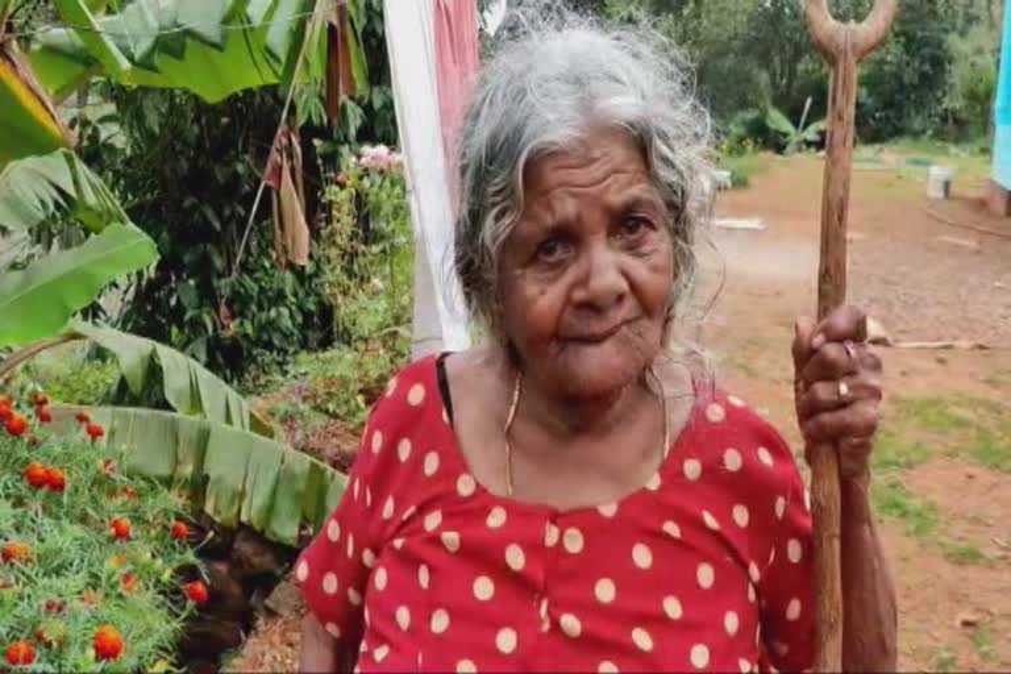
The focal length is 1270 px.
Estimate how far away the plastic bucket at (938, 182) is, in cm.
1206.2
